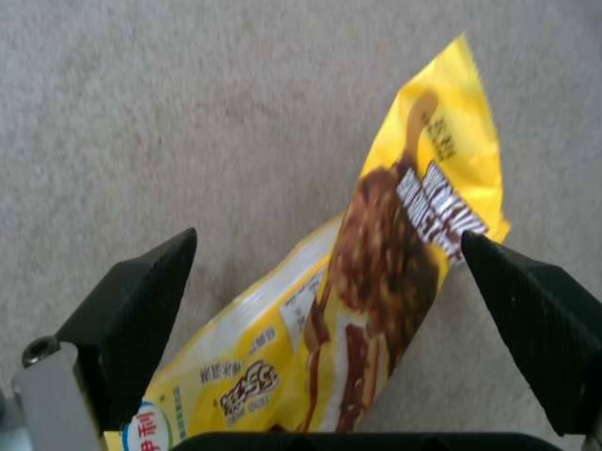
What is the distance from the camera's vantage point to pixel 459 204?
136mm

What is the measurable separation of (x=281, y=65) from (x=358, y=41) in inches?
1.73

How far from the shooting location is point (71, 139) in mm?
140

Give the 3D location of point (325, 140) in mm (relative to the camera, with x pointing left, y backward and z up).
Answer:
(-13, -158, 33)

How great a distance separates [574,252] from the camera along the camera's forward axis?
0.161 metres

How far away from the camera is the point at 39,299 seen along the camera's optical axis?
124 mm

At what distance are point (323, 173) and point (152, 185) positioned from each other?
0.271 feet

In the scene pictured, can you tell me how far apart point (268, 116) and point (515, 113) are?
0.140m

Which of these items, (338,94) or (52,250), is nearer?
(52,250)

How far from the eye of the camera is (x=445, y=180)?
13.6 cm

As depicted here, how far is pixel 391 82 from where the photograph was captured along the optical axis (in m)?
0.166

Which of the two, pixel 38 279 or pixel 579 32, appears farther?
pixel 579 32

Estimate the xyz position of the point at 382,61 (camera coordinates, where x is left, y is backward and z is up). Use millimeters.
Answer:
(-45, -166, 67)

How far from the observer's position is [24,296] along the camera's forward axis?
0.124 m

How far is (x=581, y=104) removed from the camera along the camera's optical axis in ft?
0.577

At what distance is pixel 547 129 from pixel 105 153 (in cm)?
23.6

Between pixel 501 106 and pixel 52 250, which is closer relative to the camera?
pixel 52 250

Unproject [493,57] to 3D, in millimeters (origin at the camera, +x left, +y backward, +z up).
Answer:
(-111, -173, 72)

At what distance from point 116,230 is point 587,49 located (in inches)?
10.48

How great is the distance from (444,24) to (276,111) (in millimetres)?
105

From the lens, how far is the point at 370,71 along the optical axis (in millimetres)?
165
